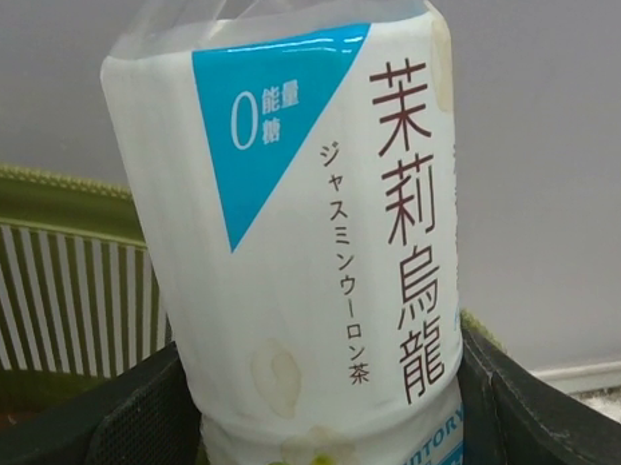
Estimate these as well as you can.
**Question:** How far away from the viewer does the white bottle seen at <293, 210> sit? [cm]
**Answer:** approx. 8.9 centimeters

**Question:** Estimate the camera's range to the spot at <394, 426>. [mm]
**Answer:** approx. 104 millimeters

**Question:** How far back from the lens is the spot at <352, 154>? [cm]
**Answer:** approx. 8.7 centimeters

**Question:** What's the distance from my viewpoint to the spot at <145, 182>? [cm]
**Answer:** approx. 9.4 centimeters

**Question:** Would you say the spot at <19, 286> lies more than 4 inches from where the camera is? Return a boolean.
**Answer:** true

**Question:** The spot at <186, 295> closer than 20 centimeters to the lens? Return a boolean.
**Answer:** true

